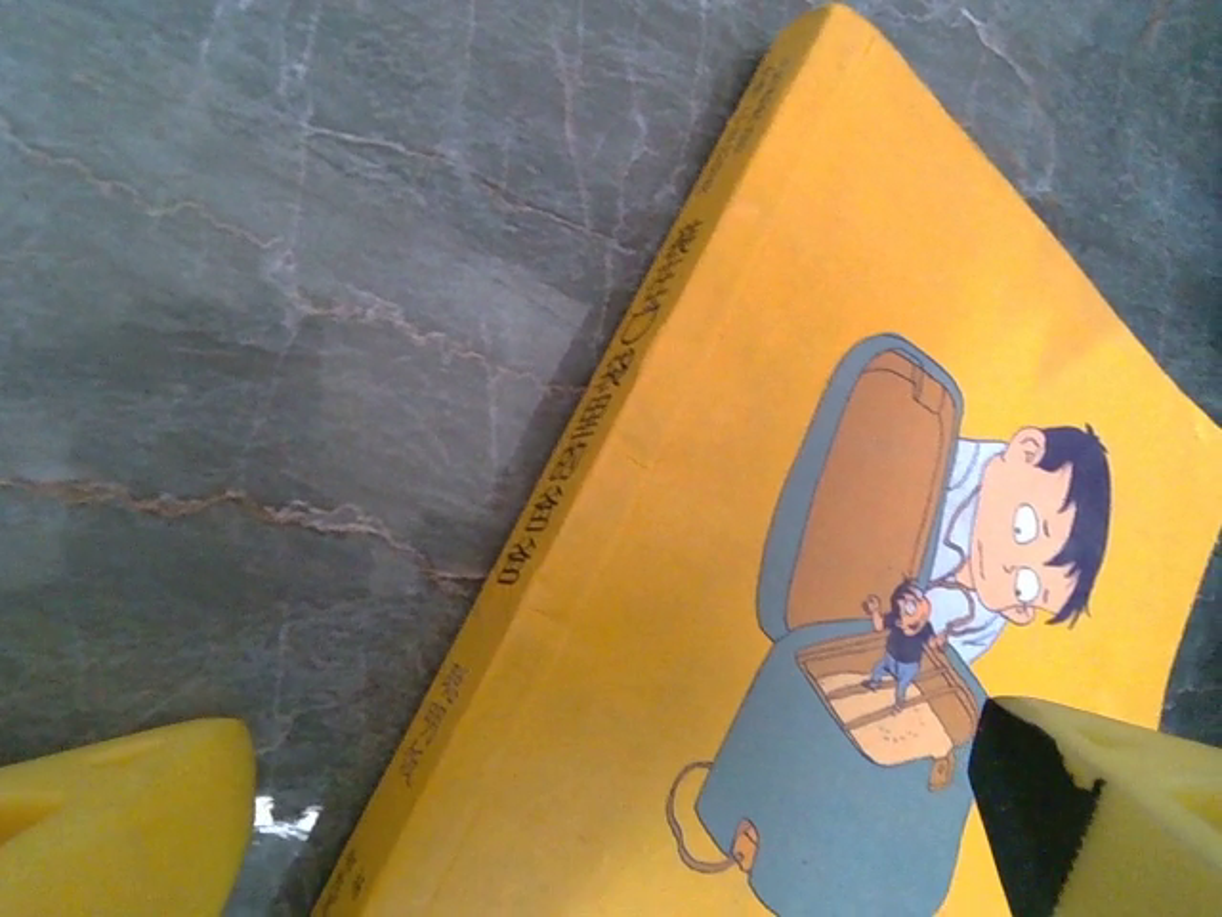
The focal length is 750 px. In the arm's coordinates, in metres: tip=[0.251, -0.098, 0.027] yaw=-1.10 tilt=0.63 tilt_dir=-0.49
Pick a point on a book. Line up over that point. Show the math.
Book: pixel (871, 482)
Going straight down, the gripper lands at: (598, 728)
Error right in the image ≈ 0.052 m
Error up in the image ≈ 0.027 m
Image right, in the arm's axes = (cos(yaw), sin(yaw)) = (cos(-1.10), sin(-1.10)) = (0.454, -0.891)
Image up, in the arm's axes = (-sin(yaw), cos(yaw)) = (0.891, 0.454)
Move = error right × image right + error up × image up = 0.052 × (0.454, -0.891) + 0.027 × (0.891, 0.454) = (0.048, -0.034) m
Goal = tip + move = (0.251, -0.098) + (0.048, -0.034) = (0.299, -0.132) m
Length of the move = √(0.048² + (-0.034)²) = 0.059 m
Lined up to begin with (within 0.02 m)? 0.059 ≥ 0.02, so no
